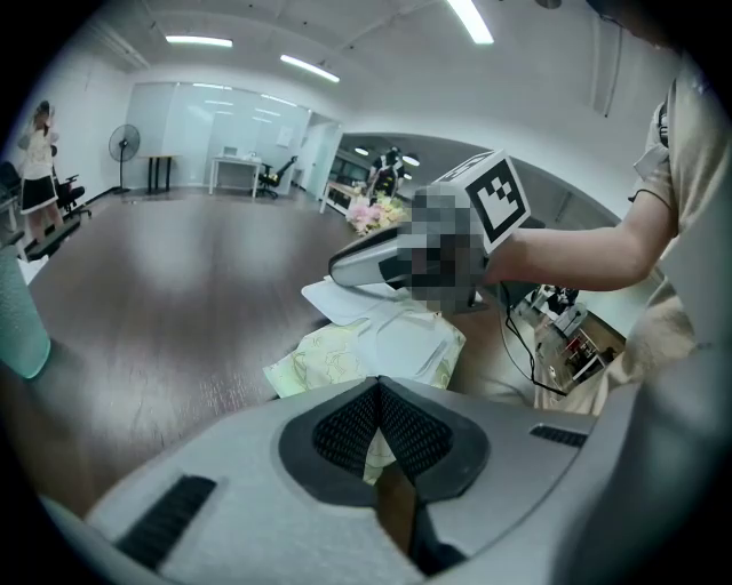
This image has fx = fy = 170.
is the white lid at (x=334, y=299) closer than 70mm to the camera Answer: No.
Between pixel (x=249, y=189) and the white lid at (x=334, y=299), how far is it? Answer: 4898mm.
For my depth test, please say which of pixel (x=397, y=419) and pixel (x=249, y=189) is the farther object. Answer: Pixel (x=249, y=189).
